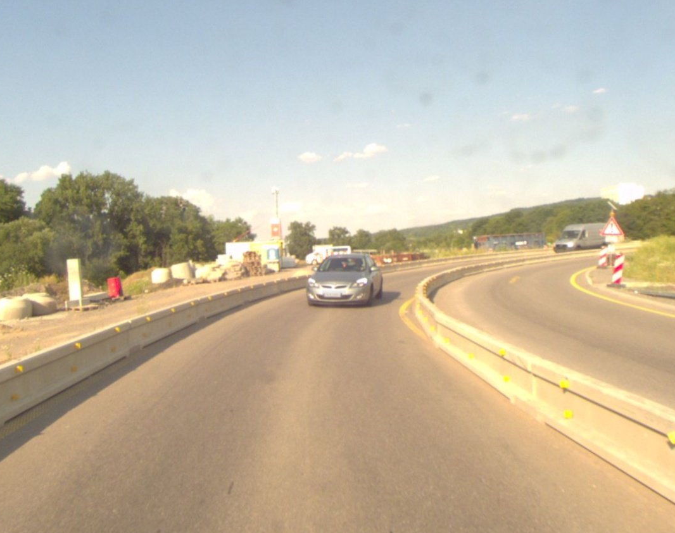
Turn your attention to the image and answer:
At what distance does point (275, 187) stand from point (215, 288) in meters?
33.8

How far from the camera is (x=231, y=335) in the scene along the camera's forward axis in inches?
450

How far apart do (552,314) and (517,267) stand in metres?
23.1

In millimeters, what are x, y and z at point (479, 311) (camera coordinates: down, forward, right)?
(1173, 15496, 3641)

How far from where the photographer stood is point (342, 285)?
53.0 ft

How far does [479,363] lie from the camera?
23.4 ft

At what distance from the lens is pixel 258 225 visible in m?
60.7

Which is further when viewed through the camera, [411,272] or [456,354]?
[411,272]

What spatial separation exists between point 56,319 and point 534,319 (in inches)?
609

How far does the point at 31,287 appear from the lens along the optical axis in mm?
22124

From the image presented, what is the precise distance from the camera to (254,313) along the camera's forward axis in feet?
49.8

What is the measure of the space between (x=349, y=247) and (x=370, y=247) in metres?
8.46

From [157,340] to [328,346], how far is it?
9.81ft

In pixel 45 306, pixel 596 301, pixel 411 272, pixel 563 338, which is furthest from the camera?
pixel 411 272

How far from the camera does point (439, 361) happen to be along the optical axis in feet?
28.6

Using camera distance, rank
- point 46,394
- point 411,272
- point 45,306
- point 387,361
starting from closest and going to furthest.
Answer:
1. point 46,394
2. point 387,361
3. point 45,306
4. point 411,272

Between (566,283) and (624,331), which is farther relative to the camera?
(566,283)

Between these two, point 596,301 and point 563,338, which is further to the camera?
point 596,301

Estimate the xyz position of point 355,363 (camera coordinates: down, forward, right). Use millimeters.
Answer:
(1423, 8593, 219)

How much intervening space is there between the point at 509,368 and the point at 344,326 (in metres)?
7.01

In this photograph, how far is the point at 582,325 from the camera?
12.6 m

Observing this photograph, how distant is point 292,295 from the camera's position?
2055 centimetres

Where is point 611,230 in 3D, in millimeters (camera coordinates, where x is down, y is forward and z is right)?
(-1986, 32876, 14900)
